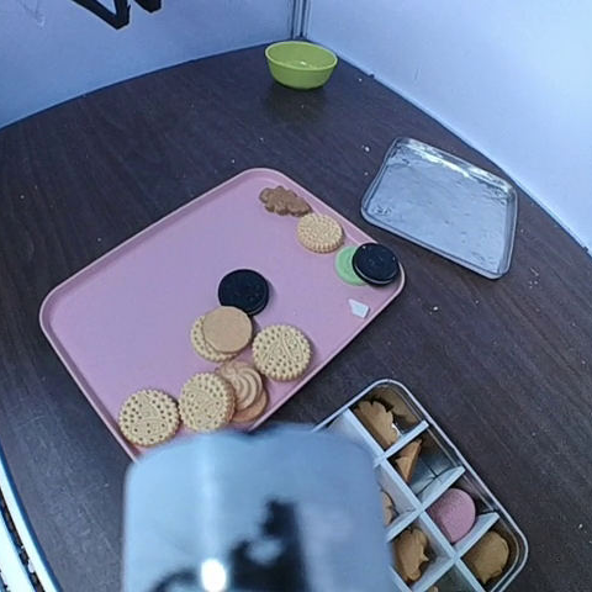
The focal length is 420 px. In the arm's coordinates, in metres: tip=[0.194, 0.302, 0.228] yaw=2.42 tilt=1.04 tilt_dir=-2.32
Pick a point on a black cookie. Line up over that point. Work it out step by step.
Black cookie: pixel (242, 289)
Spot straight below the gripper: (244, 543)
Offset right in the image ≈ -0.003 m
Offset up in the image ≈ 0.215 m
Image right, in the arm's axes = (cos(yaw), sin(yaw)) = (cos(2.42), sin(2.42)) = (-0.751, 0.661)
Image up, in the arm's axes = (-sin(yaw), cos(yaw)) = (-0.661, -0.751)
Move = offset right · image right + offset up · image up = -0.003 · (-0.751, 0.661) + 0.215 · (-0.661, -0.751) = (-0.140, -0.163) m
New position = tip + move = (0.194, 0.302) + (-0.140, -0.163) = (0.054, 0.139) m
Distance to move = √((-0.140)² + (-0.163)²) = 0.215 m
Lined up before moving (within 0.02 m)? 0.215 ≥ 0.02, so no
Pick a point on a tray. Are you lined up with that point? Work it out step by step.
Tray: pixel (116, 321)
Spot straight below the gripper: (244, 543)
Offset right in the image ≈ -0.116 m
Offset up in the image ≈ 0.185 m
Image right, in the arm's axes = (cos(yaw), sin(yaw)) = (cos(2.42), sin(2.42)) = (-0.751, 0.661)
Image up, in the arm's axes = (-sin(yaw), cos(yaw)) = (-0.661, -0.751)
Move = offset right · image right + offset up · image up = -0.116 · (-0.751, 0.661) + 0.185 · (-0.661, -0.751) = (-0.035, -0.216) m
New position = tip + move = (0.194, 0.302) + (-0.035, -0.216) = (0.159, 0.086) m
Distance to move = √((-0.035)² + (-0.216)²) = 0.219 m
Lined up (within 0.02 m)? 0.219 ≥ 0.02, so no
